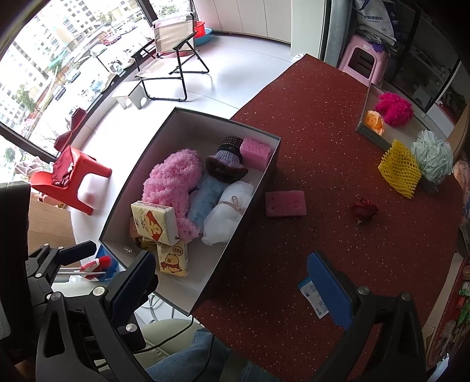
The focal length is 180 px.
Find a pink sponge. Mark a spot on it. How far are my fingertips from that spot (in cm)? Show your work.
Where the fingertips would meet: pixel (231, 250), depth ~ 12.9 cm
Pink sponge: pixel (285, 204), depth ~ 28.2 cm
Ahead = object depth - fingertip depth = 28.2 - 12.9 = 15.3 cm
Right of the fingertips ~ 8.8 cm
Down from the fingertips ~ -3.1 cm
Straight-line distance = sqrt(ahead**2 + right**2 + down**2) = sqrt(15.3**2 + 8.8**2 + (-3.1)**2) = 17.9 cm
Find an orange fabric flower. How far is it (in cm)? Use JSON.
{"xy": [373, 121], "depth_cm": 27.2}
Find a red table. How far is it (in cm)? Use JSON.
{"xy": [308, 132], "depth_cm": 32.7}
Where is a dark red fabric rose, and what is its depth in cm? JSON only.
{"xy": [363, 209], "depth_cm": 24.1}
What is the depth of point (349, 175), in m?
0.29
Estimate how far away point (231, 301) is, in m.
0.27
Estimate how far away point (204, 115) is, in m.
0.27
